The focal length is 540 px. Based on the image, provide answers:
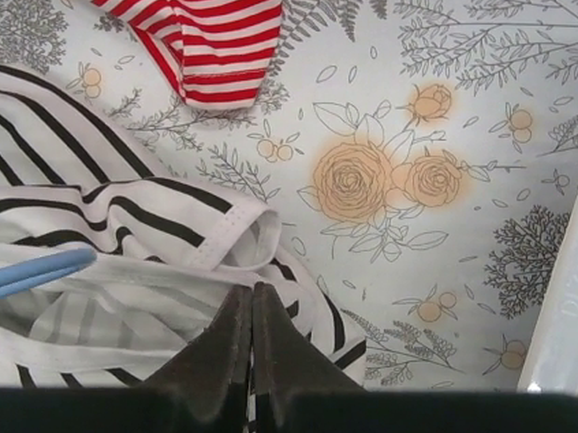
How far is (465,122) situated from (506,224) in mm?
56

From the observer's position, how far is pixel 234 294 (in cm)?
13.2

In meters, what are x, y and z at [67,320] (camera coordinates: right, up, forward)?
(-0.087, -0.041, 0.204)

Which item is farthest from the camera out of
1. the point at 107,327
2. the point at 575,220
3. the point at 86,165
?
the point at 86,165

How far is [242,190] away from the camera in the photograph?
287 mm

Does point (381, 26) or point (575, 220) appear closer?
point (575, 220)

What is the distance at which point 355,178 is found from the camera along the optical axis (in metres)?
0.282

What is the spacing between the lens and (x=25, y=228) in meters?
0.208

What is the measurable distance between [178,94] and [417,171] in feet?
0.436

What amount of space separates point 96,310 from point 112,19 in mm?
174

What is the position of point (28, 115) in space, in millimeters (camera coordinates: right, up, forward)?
(-123, 48, 247)

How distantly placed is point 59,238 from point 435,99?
193 millimetres

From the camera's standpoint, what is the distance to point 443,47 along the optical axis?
0.916 feet

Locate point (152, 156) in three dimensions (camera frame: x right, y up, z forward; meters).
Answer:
(-0.072, 0.031, 0.278)

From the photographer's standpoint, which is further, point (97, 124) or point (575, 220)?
point (97, 124)

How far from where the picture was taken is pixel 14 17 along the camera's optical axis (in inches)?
11.66

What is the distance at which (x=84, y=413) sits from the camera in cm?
3.2

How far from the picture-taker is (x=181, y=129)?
0.948ft

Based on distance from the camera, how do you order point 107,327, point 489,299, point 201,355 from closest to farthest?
point 201,355 → point 107,327 → point 489,299

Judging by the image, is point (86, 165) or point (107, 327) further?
point (86, 165)

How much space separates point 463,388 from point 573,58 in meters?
0.175

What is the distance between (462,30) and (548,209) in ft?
0.329

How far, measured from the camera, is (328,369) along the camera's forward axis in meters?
0.086
